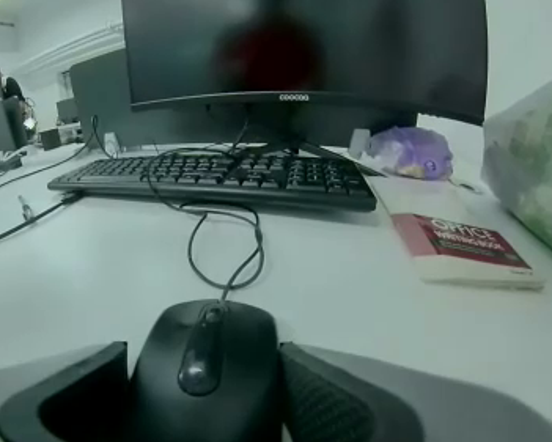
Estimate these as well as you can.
pixel of the black keyboard: 222,176
deeper of the spot at 43,279 and the spot at 272,35: spot at 272,35
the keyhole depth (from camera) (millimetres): No keyhole in this image
camera depth of the spot at 323,225 (millimetres): 239
black wired computer mouse position in the image: 200,431
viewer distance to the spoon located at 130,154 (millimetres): Spoon not visible
